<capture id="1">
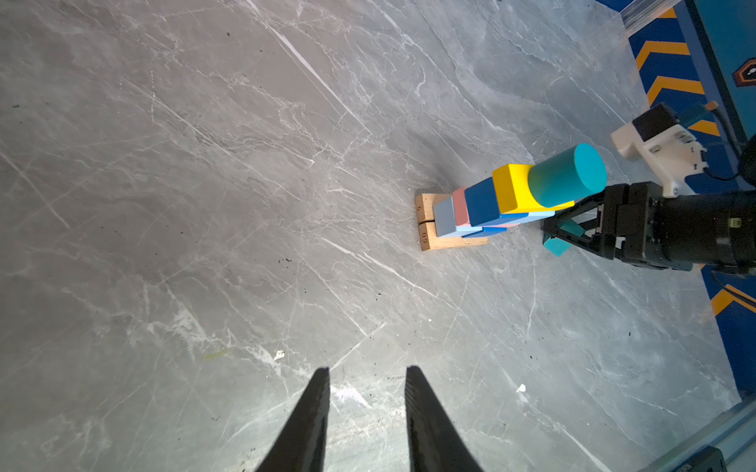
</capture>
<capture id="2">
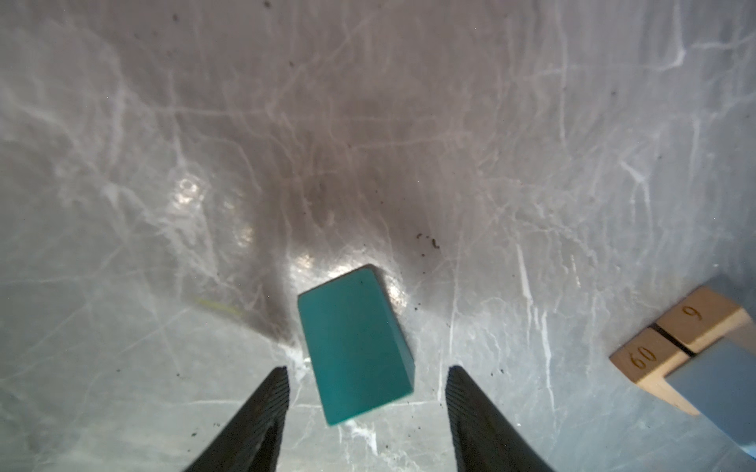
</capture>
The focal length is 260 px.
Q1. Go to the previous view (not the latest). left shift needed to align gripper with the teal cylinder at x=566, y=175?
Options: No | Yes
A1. No

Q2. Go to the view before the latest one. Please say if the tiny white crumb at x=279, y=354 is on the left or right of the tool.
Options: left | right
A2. left

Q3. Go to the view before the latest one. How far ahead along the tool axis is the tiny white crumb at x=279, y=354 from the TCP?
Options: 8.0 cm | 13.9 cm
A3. 8.0 cm

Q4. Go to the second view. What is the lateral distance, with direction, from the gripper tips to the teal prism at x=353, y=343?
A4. Left by 0.4 cm.

